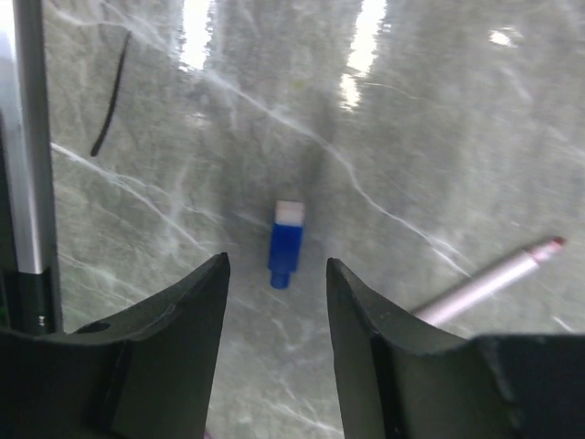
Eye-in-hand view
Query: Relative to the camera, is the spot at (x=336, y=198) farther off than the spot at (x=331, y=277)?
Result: yes
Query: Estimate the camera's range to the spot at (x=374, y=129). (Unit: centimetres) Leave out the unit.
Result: 14.2
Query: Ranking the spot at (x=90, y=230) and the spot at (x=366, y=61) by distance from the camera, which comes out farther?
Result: spot at (x=90, y=230)
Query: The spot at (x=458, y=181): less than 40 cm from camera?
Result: yes
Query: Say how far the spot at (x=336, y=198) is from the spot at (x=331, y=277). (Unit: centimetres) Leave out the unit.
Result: 3.9
